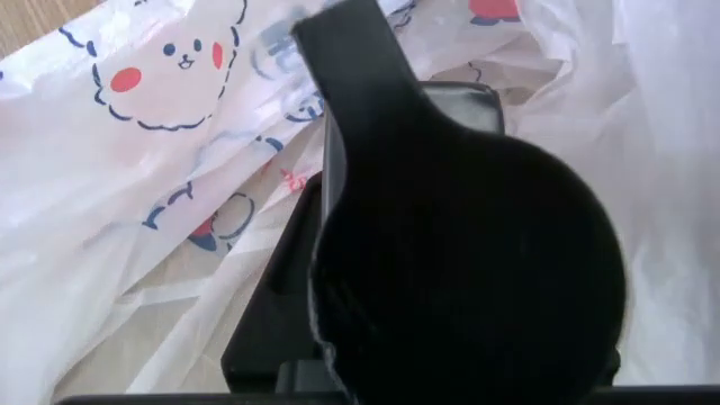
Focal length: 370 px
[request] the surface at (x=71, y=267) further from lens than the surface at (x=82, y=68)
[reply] yes
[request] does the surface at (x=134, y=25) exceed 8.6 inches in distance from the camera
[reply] no
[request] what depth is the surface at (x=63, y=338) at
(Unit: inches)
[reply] Around 6.3 inches.
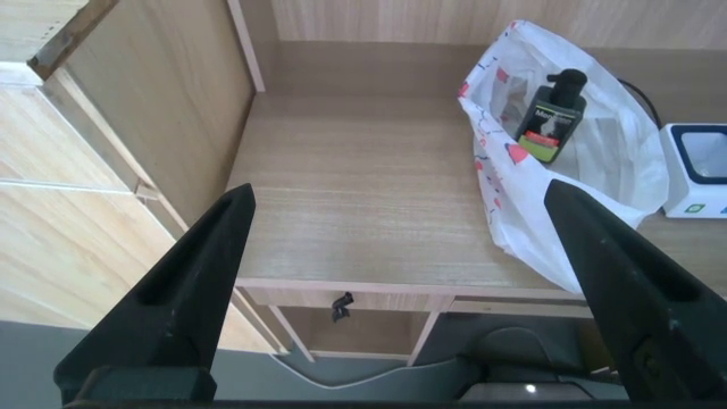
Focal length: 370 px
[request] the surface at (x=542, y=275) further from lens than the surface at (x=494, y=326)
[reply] no
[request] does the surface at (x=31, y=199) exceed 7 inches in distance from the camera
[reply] yes
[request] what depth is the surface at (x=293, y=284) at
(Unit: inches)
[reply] Around 17.3 inches.
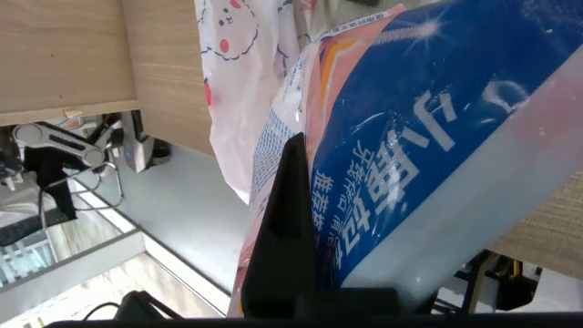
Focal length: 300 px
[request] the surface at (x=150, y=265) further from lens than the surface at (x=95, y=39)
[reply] yes
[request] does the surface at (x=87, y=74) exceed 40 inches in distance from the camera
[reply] no
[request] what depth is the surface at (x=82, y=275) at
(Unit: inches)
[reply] Around 97.1 inches.
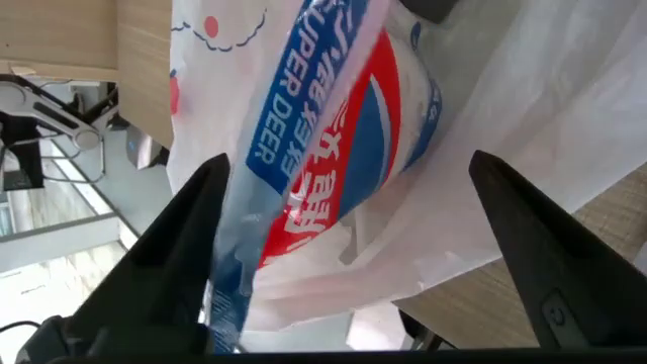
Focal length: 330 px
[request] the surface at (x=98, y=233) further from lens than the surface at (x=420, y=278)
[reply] yes
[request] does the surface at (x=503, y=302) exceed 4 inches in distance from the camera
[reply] yes
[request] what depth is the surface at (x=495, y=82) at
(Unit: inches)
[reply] Around 6.4 inches.
